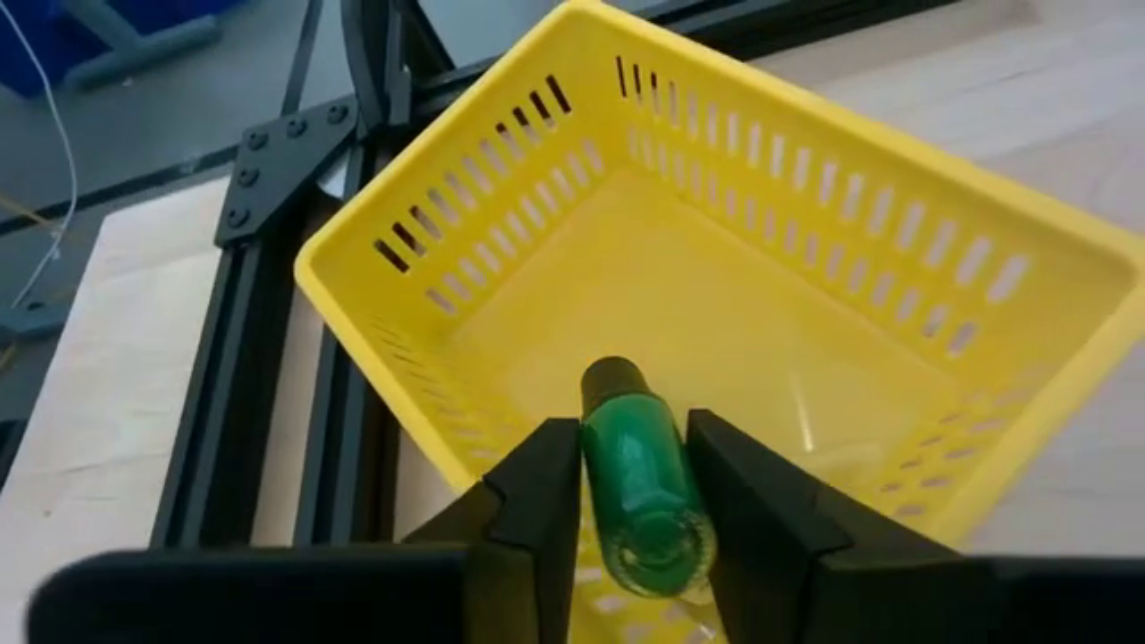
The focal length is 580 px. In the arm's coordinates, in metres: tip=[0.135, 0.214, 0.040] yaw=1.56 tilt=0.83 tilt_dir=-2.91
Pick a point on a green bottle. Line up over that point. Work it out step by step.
Green bottle: at (639, 482)
Spot straight below the gripper: (630, 429)
Error right in the image ≈ 0.004 m
Error up in the image ≈ -0.014 m
Image right, in the arm's axes = (cos(yaw), sin(yaw)) = (cos(1.56), sin(1.56)) = (0.011, 1.000)
Image up, in the arm's axes = (-sin(yaw), cos(yaw)) = (-1.000, 0.011)
Move = error right · image right + error up · image up = 0.004 · (0.011, 1.000) + (-0.014) · (-1.000, 0.011) = (0.014, 0.004) m
New position = tip + move = (0.135, 0.214) + (0.014, 0.004) = (0.149, 0.218) m
Length of the move = √(0.014² + 0.004²) = 0.015 m
Lined up before the move (within 0.02 m)? 0.015 < 0.02, so yes
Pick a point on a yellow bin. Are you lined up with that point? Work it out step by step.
Yellow bin: at (539, 235)
Spot straight below the gripper: (630, 429)
Error right in the image ≈ -0.038 m
Error up in the image ≈ 0.084 m
Image right, in the arm's axes = (cos(yaw), sin(yaw)) = (cos(1.56), sin(1.56)) = (0.011, 1.000)
Image up, in the arm's axes = (-sin(yaw), cos(yaw)) = (-1.000, 0.011)
Move = error right · image right + error up · image up = -0.038 · (0.011, 1.000) + 0.084 · (-1.000, 0.011) = (-0.084, -0.037) m
New position = tip + move = (0.135, 0.214) + (-0.084, -0.037) = (0.051, 0.177) m
Length of the move = √((-0.084)² + (-0.037)²) = 0.092 m
Lined up (within 0.02 m)? 0.092 ≥ 0.02, so no
